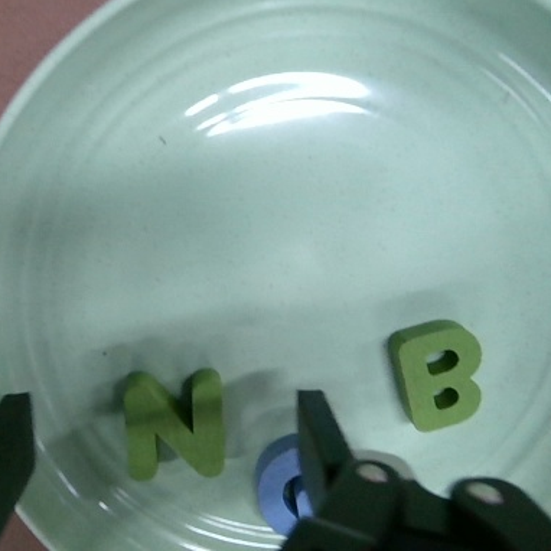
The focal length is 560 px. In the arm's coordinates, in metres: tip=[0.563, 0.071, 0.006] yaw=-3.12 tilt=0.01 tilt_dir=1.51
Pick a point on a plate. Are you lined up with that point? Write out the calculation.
Plate: pixel (318, 143)
Going straight down, the gripper lands at: (164, 410)
Gap right in the picture: about 0.046 m
Gap up in the picture: about 0.078 m
Picture right, in the arm's axes = (cos(yaw), sin(yaw)) = (cos(-3.12), sin(-3.12)) = (-1.000, -0.022)
Picture up, in the arm's axes = (-sin(yaw), cos(yaw)) = (0.022, -1.000)
Move = gap right * picture right + gap up * picture up = 0.046 * (-1.000, -0.022) + 0.078 * (0.022, -1.000) = (-0.044, -0.079) m
New position = tip + move = (0.563, 0.071) + (-0.044, -0.079) = (0.519, -0.008) m
Distance to move = sqrt((-0.044)^2 + (-0.079)^2) = 0.090 m
Lined up (within 0.02 m)? 0.090 >= 0.02, so no
